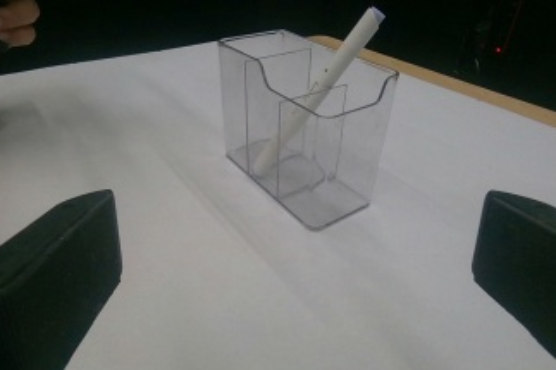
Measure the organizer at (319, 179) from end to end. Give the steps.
True size ≈ 12.3 cm
Edge pixels: (276, 200), (312, 42)
Size in the image = √((312 - 276)² + (200 - 42)²) = 162 px
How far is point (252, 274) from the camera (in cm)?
22.8
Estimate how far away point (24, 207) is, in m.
0.276
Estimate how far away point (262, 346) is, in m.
0.189
